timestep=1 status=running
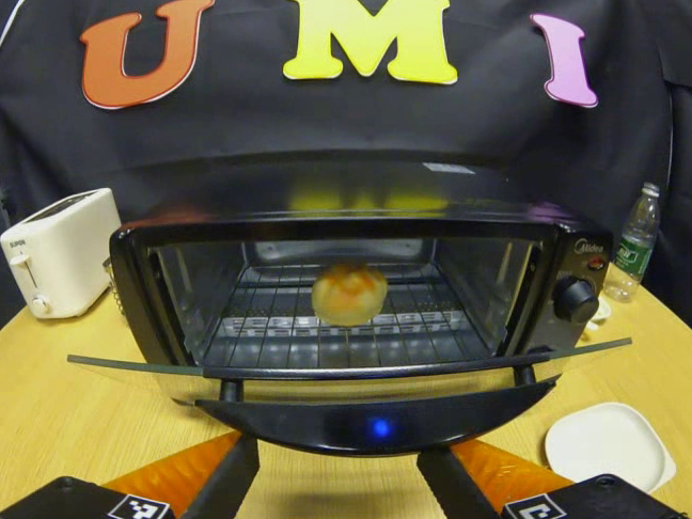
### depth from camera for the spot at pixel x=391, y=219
Roughly 6.6 inches

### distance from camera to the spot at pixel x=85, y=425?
Roughly 8.2 inches

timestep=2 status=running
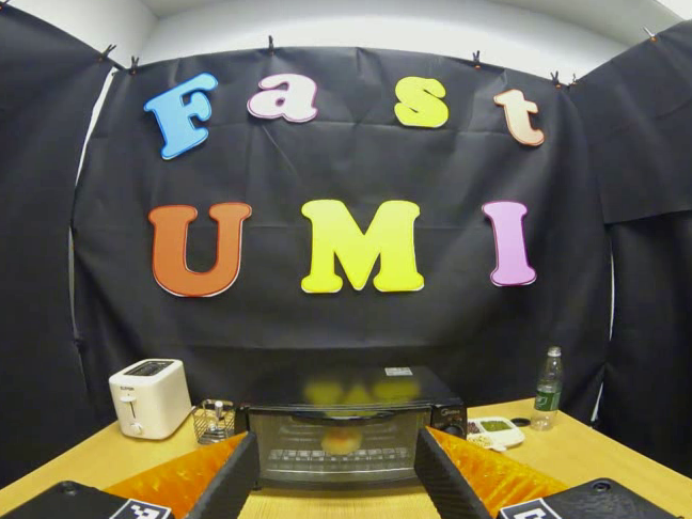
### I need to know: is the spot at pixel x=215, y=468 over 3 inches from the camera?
Yes

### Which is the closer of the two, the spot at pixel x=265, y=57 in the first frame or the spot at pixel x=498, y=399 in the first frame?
The spot at pixel x=498, y=399 in the first frame

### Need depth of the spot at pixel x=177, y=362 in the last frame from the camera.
Roughly 26.6 inches

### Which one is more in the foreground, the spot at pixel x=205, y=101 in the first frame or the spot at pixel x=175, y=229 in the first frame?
The spot at pixel x=175, y=229 in the first frame

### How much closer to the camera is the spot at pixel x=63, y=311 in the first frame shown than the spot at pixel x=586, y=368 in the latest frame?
19.7 inches

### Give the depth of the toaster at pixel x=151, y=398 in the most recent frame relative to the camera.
Roughly 20.6 inches

